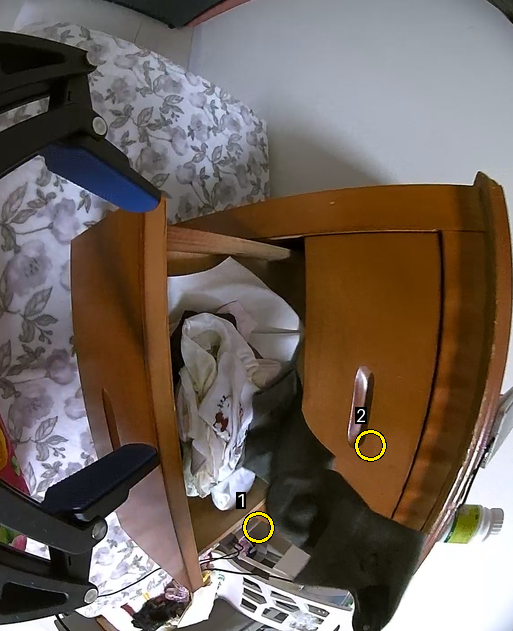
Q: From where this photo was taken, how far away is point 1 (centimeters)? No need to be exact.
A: 82 centimeters, roughly.
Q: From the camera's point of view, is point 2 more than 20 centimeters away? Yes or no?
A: Yes.
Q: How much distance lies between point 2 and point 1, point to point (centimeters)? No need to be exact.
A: Just about 87 centimeters.
